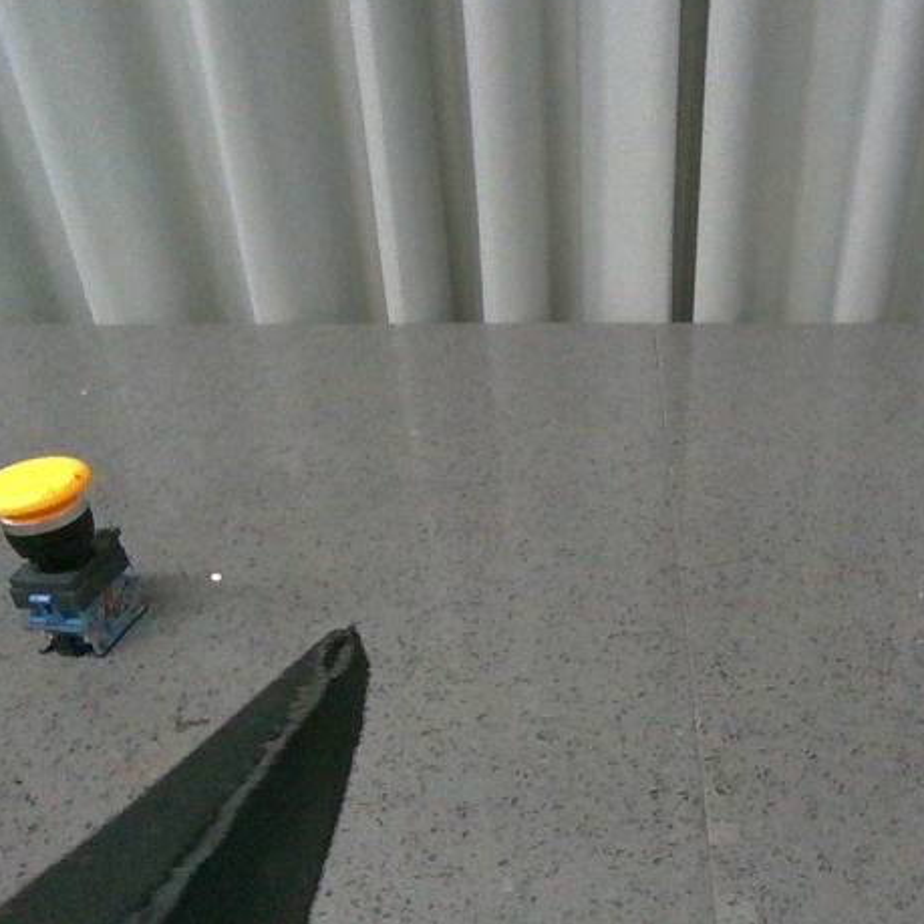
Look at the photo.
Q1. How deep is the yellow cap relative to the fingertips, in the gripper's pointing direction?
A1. 17.8 cm

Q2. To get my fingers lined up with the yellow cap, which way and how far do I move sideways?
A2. Left 21.3 cm

